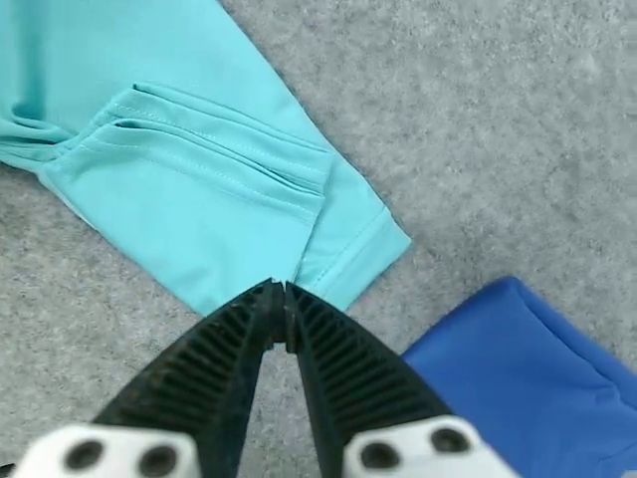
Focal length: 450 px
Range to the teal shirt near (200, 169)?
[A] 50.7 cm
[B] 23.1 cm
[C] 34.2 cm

[B]

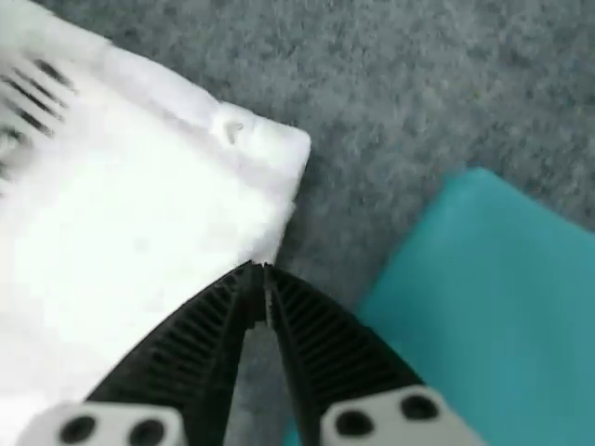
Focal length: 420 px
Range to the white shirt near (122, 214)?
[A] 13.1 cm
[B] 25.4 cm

[A]

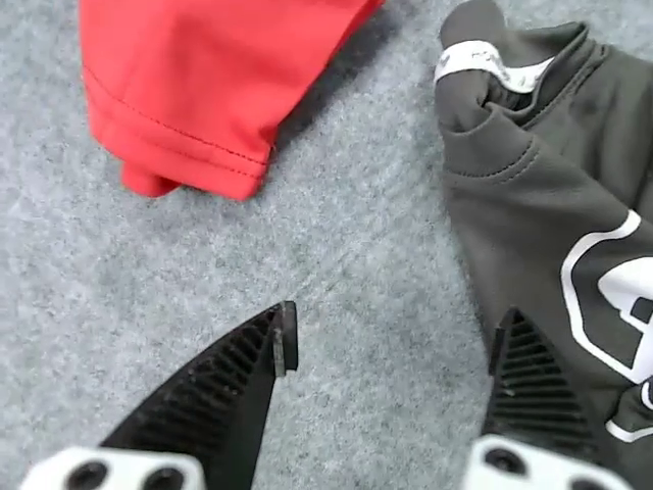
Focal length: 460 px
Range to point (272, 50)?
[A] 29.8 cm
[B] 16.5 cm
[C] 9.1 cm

[B]

